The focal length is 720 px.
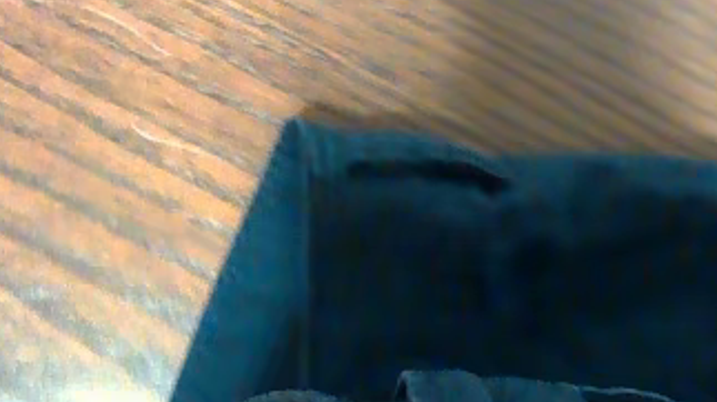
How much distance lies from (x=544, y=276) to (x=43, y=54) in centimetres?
13.7

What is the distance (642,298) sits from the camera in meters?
0.189

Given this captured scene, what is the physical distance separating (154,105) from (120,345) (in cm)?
6.0

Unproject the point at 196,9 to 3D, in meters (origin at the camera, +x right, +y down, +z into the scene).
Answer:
(-0.040, -0.048, 0.192)

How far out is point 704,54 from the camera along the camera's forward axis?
0.662ft

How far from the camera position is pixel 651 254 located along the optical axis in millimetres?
190

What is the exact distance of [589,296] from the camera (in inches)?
7.39

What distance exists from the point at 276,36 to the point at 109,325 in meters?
0.083

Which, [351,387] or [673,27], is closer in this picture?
[351,387]

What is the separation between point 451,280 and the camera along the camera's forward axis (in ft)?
0.610

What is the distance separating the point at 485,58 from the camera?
0.197 metres

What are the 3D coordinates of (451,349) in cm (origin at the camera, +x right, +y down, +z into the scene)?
(2.5, 3.9, 18.4)

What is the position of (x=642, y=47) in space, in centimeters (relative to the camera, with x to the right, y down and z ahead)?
(8.1, -4.3, 20.0)

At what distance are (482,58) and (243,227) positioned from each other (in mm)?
78

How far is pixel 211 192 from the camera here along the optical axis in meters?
0.186

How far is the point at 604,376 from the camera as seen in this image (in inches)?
7.27

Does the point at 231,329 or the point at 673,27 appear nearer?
the point at 231,329

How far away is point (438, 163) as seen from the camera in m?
0.190

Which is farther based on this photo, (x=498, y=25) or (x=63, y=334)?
(x=498, y=25)

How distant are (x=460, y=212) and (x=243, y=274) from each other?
0.189 feet
